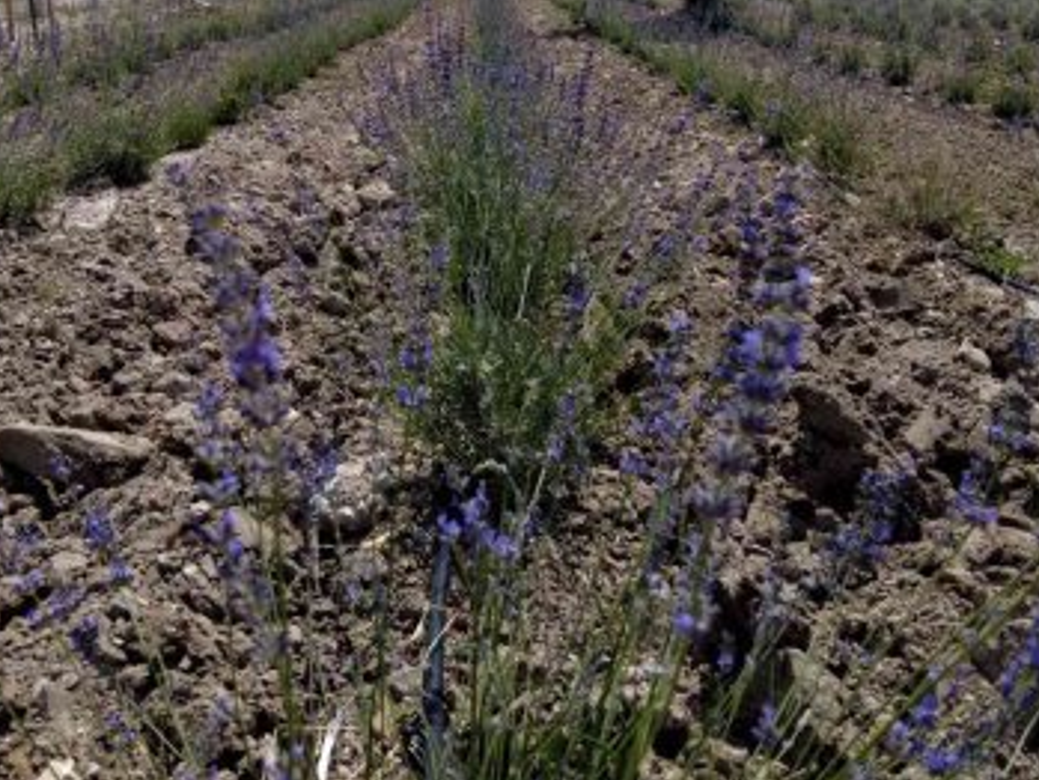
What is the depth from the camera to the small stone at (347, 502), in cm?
275.6
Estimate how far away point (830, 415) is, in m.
3.117
